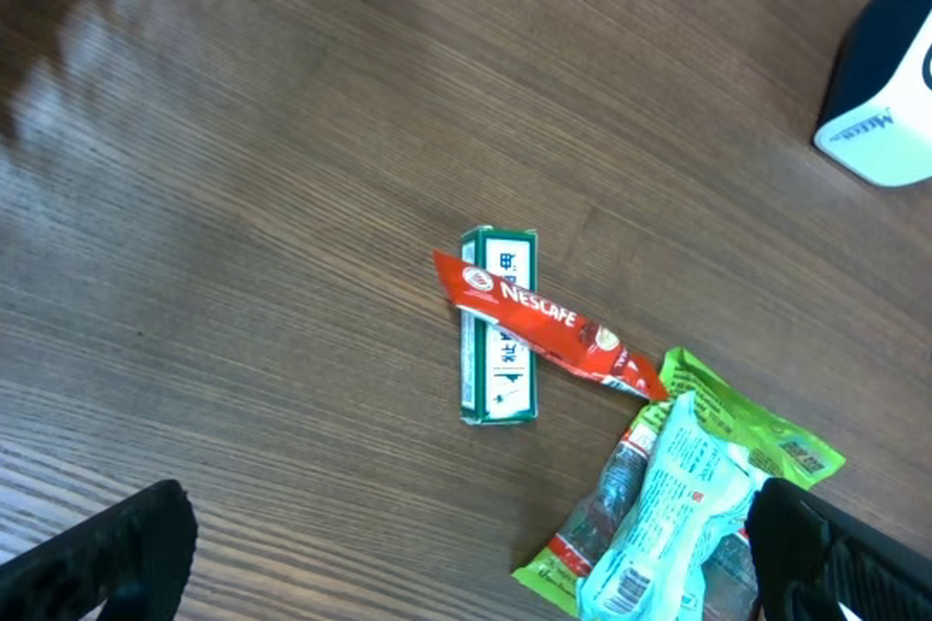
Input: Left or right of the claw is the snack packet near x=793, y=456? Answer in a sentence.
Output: To reach the snack packet near x=793, y=456, the hand has to go right.
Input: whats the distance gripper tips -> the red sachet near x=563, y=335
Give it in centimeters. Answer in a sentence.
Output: The Euclidean distance from the gripper fingertips to the red sachet near x=563, y=335 is 19.5 centimeters.
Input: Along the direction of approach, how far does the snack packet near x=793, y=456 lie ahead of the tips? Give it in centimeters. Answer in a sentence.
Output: The gripper's remaining advance to be level with the snack packet near x=793, y=456 is 19.7 centimeters.
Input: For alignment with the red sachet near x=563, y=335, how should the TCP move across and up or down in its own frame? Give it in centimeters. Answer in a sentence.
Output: To center the red sachet near x=563, y=335 on the tool axis, the gripper moves 4.5 centimeters to the right and 6.3 centimeters down.
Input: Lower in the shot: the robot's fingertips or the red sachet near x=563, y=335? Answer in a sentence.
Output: The robot's fingertips are lower in the shot.
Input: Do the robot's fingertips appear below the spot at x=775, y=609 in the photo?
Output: No.
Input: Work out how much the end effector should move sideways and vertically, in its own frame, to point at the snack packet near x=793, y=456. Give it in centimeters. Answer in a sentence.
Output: To center the snack packet near x=793, y=456 on the tool axis, the gripper moves 19.5 centimeters to the right and 15.7 centimeters down.
